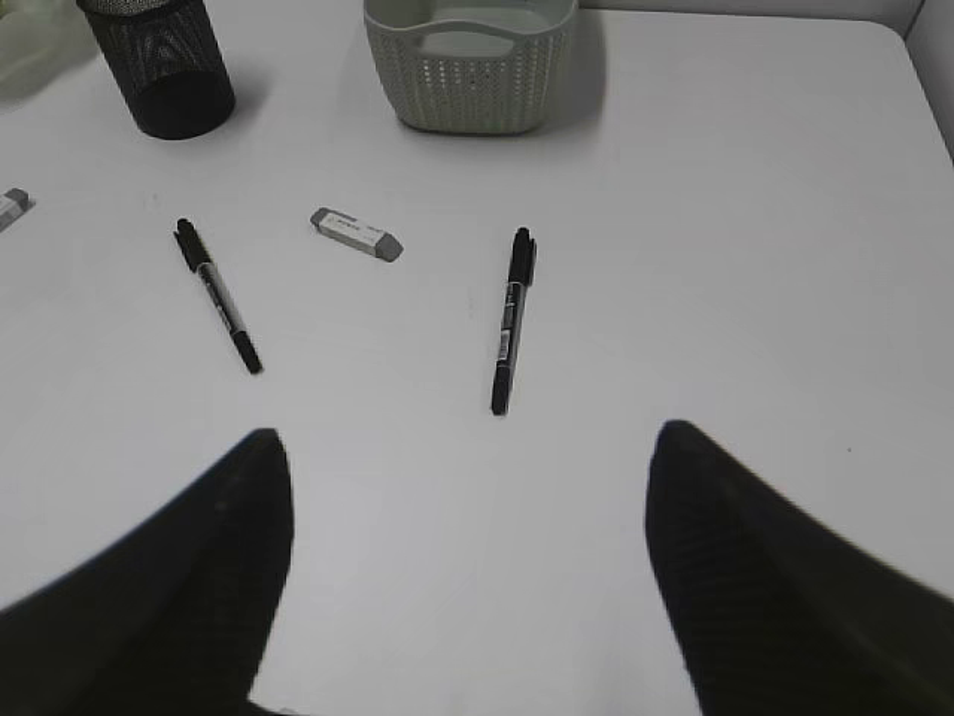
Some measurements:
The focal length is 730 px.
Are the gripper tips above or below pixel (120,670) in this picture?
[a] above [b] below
a
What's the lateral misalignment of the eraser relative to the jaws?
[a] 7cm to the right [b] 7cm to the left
b
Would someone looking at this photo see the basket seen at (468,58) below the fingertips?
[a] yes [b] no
b
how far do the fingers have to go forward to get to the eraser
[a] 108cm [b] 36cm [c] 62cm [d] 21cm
b
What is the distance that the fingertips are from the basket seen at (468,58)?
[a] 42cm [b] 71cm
a
